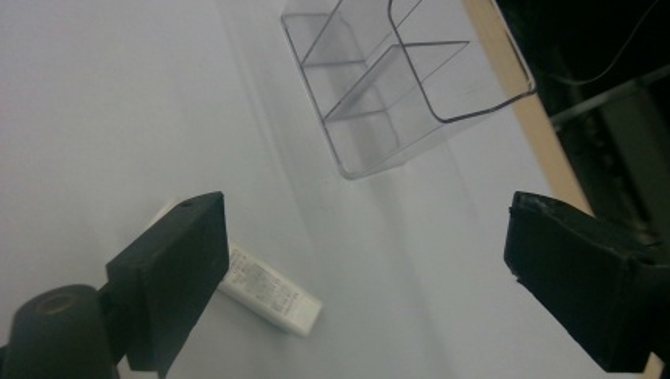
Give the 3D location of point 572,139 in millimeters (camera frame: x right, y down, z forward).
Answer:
(1147, -237, 1641)

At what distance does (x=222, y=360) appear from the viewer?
16.3 cm

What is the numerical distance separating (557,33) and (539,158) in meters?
1.45

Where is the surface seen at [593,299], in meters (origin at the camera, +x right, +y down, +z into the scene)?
(0.050, 0.021, 0.066)

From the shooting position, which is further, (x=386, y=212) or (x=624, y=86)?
(x=624, y=86)

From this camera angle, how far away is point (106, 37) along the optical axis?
0.18 meters

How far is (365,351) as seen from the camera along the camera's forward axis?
0.646 feet

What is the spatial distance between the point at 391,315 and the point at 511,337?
0.11m

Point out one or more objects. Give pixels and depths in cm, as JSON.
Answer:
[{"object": "organizer", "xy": [395, 87], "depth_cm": 16.3}, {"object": "small white block", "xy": [272, 297], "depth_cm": 16.1}]

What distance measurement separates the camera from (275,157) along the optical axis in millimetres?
206

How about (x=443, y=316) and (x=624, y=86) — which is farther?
(x=624, y=86)

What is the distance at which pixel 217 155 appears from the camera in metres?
0.19

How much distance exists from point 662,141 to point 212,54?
162.7 centimetres

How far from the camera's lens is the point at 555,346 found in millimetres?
268

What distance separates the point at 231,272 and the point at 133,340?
94mm

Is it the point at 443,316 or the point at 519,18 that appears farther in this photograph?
the point at 519,18

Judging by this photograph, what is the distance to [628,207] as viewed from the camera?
65.01 inches

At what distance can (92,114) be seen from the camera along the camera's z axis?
16.7cm
